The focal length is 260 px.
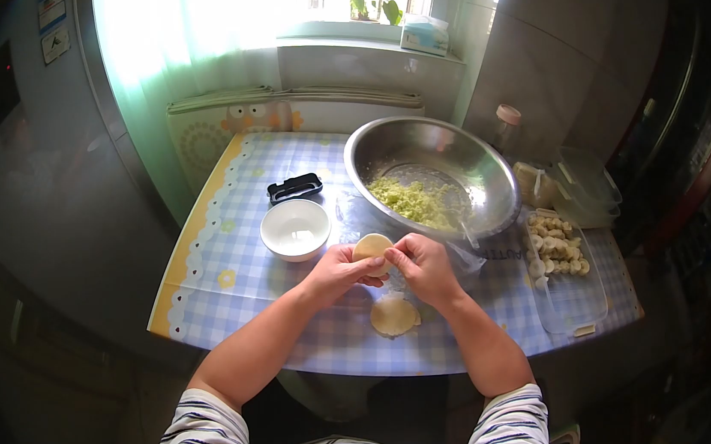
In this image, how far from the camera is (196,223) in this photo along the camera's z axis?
465 mm

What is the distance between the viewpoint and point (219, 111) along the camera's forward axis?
2.029ft

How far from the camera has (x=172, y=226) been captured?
65.3 centimetres

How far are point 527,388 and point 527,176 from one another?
1.549ft

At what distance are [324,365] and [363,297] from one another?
0.408ft

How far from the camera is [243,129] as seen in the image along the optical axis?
65.5cm

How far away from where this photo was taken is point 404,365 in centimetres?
33.8

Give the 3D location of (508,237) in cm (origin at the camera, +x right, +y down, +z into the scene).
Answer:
(33.0, 3.3, 49.7)

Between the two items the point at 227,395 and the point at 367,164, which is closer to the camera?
the point at 227,395

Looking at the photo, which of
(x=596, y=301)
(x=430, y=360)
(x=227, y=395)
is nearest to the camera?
(x=227, y=395)

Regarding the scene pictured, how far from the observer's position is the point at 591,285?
16.74 inches

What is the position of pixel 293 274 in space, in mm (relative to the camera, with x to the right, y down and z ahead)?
(-102, 86, 420)

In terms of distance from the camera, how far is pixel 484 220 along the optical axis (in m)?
0.491

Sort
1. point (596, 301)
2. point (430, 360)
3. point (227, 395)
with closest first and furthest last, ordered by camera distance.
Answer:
point (227, 395), point (430, 360), point (596, 301)

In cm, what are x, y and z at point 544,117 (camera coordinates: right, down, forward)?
(54.2, -30.3, 56.7)

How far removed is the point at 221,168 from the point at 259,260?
29.0 centimetres

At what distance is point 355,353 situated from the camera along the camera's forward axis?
1.135 ft

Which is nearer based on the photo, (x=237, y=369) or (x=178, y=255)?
(x=237, y=369)

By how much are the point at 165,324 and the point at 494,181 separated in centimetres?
69.1

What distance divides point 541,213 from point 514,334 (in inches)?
11.96

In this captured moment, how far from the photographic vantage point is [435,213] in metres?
0.480

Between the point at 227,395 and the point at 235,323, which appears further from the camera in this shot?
the point at 235,323

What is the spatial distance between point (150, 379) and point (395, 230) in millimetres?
1065
